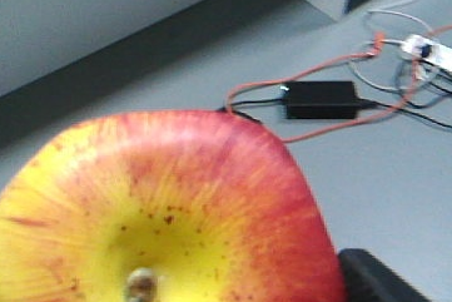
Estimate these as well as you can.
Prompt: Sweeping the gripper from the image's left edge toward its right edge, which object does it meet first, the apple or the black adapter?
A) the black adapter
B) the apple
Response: B

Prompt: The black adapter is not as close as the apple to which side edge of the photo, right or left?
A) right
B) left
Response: B

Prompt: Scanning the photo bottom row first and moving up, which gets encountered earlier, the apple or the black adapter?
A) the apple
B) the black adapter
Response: A

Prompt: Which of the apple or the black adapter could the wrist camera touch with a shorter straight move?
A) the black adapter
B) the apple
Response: B

